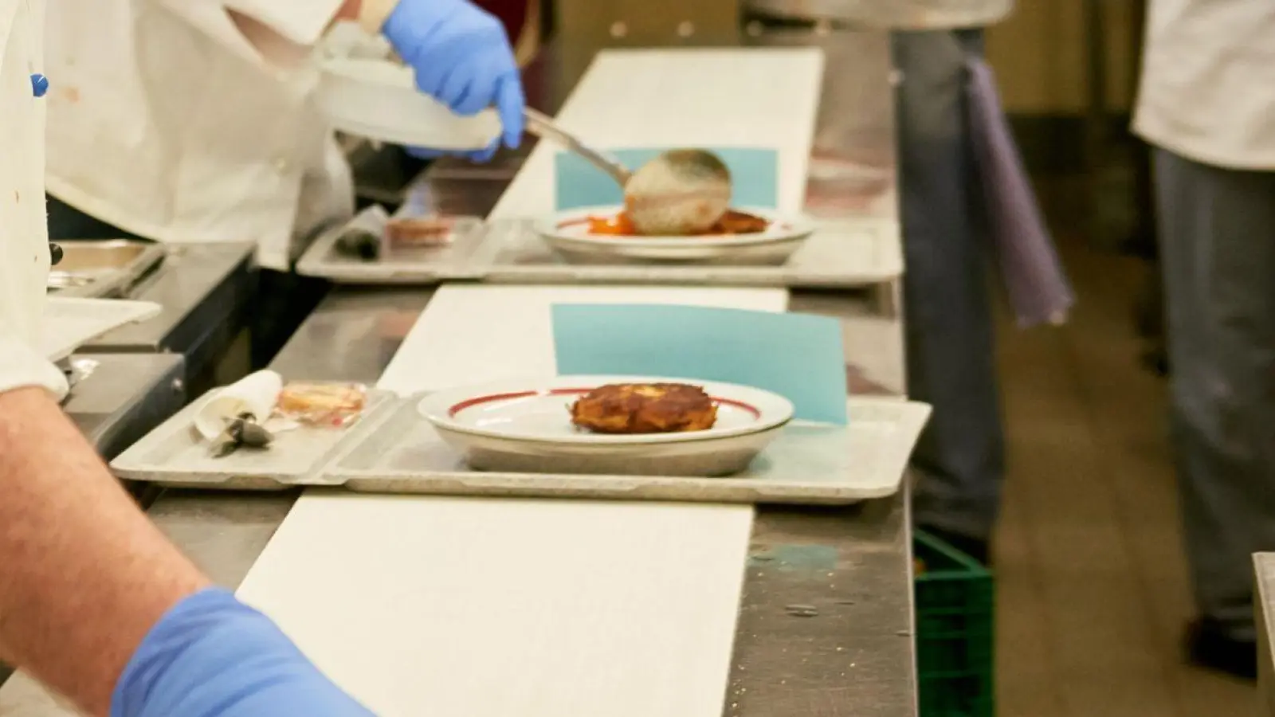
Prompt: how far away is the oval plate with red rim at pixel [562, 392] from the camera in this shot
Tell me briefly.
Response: The oval plate with red rim at pixel [562, 392] sits about 5.7 feet away.

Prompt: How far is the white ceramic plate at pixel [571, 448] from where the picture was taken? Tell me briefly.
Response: About 5.3 feet.

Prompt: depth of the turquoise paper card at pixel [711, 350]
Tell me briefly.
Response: Somewhere near 5.8 feet.

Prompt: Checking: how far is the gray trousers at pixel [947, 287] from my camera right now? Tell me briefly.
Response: Its depth is about 11.0 feet.

